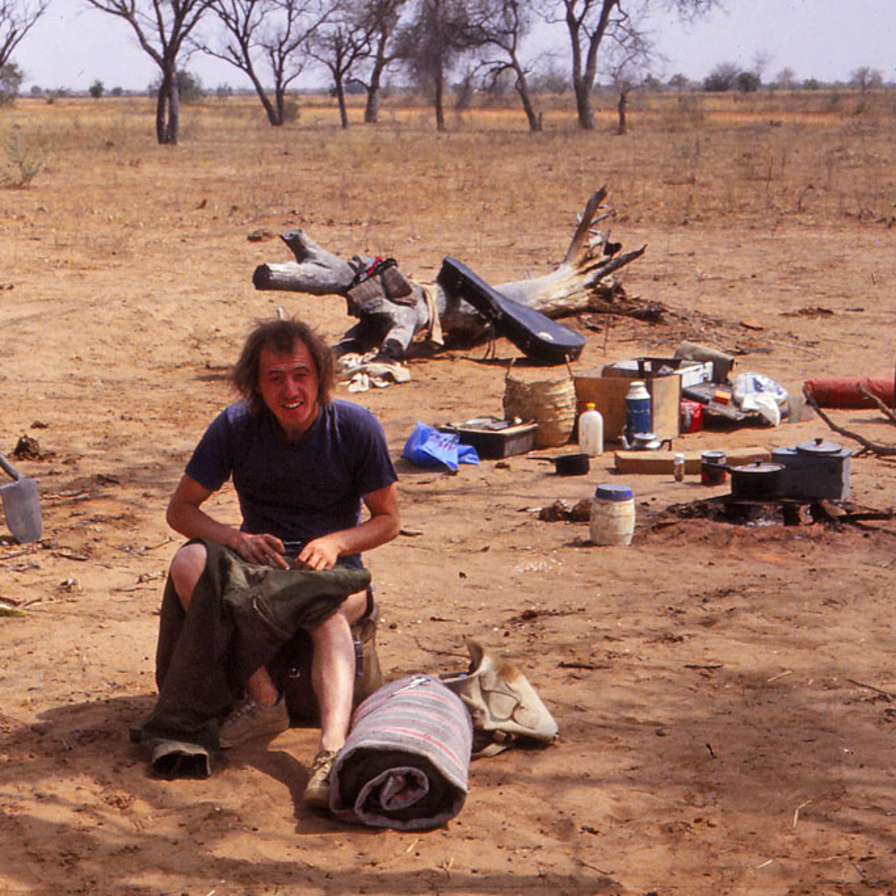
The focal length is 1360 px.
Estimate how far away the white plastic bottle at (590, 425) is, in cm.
718.4
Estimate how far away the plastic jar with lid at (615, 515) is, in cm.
555.9
